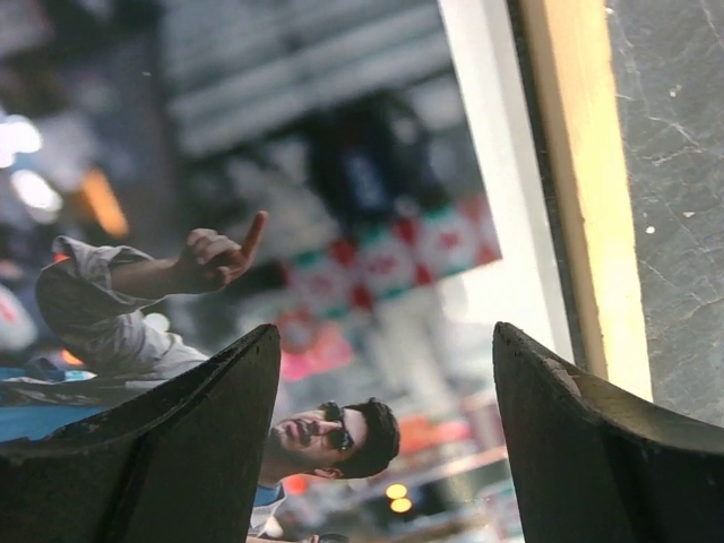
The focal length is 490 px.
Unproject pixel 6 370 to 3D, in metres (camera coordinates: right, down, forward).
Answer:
(-0.120, 0.033, 0.170)

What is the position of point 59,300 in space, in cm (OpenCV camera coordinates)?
(-9.6, 0.9, 16.0)

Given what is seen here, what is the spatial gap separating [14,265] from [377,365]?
11.9 cm

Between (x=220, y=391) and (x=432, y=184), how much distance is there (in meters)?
0.086

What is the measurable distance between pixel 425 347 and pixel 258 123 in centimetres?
9.2

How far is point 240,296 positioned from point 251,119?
0.186 ft

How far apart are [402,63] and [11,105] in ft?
0.344

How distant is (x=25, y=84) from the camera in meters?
0.133

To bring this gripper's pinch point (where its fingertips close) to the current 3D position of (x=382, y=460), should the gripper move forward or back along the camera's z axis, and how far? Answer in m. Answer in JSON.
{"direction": "forward", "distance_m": 0.046}

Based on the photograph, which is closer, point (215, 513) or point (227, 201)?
point (215, 513)

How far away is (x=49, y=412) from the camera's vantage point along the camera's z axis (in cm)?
17.9

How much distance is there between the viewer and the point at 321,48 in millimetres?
130

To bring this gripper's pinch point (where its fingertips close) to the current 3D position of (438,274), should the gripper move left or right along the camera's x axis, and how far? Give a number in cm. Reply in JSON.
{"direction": "right", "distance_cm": 1.8}

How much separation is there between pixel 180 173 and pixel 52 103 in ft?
0.118

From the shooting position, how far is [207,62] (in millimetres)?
131

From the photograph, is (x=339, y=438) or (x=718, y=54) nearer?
(x=718, y=54)

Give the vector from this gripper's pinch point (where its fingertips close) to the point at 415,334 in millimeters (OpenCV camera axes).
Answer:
(12, 3, 21)

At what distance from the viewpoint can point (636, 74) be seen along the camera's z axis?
0.459 ft

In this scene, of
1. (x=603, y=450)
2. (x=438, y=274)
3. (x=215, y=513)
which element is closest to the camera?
(x=603, y=450)

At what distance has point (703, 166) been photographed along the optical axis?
152mm

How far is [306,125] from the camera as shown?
139 millimetres

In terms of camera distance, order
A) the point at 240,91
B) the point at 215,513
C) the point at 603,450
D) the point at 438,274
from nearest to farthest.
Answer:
the point at 603,450
the point at 215,513
the point at 240,91
the point at 438,274

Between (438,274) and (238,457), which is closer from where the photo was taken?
(238,457)

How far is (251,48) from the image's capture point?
0.130 meters

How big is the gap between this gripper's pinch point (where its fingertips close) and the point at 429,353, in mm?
31

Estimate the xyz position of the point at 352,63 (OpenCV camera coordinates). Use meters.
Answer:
(-0.002, -0.056, 0.132)

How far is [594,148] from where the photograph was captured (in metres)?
0.129
